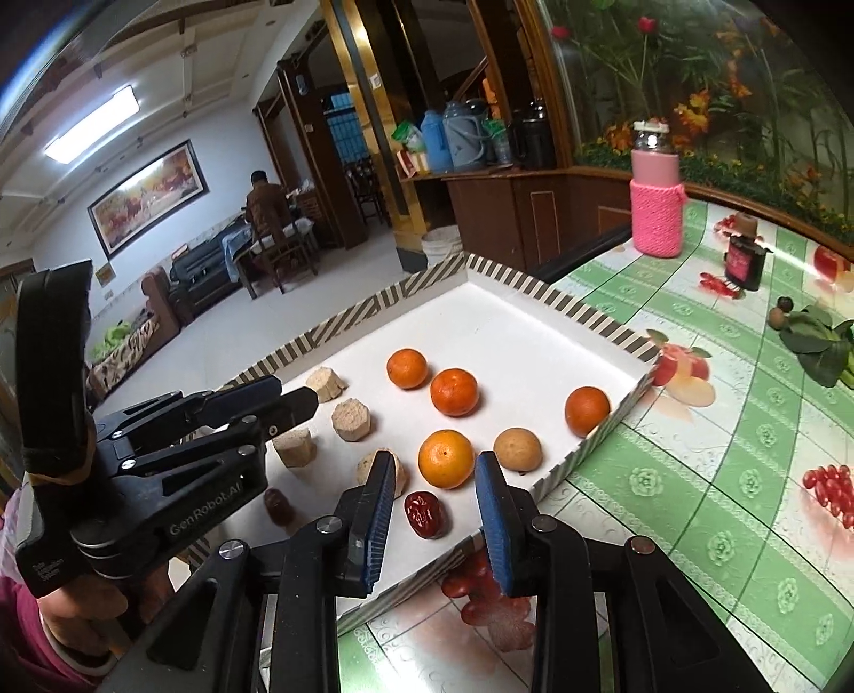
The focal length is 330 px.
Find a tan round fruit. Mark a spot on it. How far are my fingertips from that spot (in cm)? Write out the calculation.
Where the fingertips would meet: at (432, 469), depth ≈ 12.9 cm
Tan round fruit: at (517, 448), depth ≈ 17.7 cm
Forward = object depth − fingertip depth = 17.7 − 12.9 = 4.8 cm
Right of the fingertips ≈ 4.8 cm
Down from the fingertips ≈ 0.2 cm
Total distance = √(forward² + right² + down²) = √(4.8² + 4.8² + 0.2²) = 6.8 cm
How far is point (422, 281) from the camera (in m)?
0.319
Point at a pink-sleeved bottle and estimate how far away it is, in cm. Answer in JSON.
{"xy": [655, 203], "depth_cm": 30.3}
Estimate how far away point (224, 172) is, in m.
3.370
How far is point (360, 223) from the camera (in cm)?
351.9
